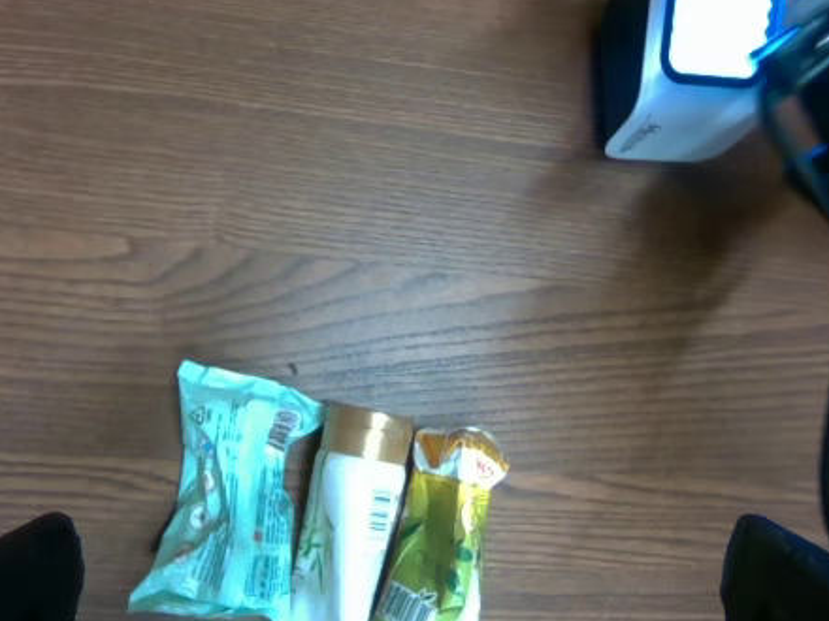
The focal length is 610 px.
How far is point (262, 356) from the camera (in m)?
0.352
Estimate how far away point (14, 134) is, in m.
0.338
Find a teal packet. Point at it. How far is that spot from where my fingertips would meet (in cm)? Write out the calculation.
Where the fingertips would meet: pixel (387, 549), depth ≈ 9.5 cm
Teal packet: pixel (221, 573), depth ≈ 30.4 cm
Ahead = object depth - fingertip depth = 30.4 - 9.5 = 20.9 cm
Right of the fingertips ≈ -8.5 cm
Down from the fingertips ≈ 8.6 cm
Distance = √(ahead² + right² + down²) = √(20.9² + (-8.5)² + 8.6²) = 24.1 cm
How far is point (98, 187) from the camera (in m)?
0.344
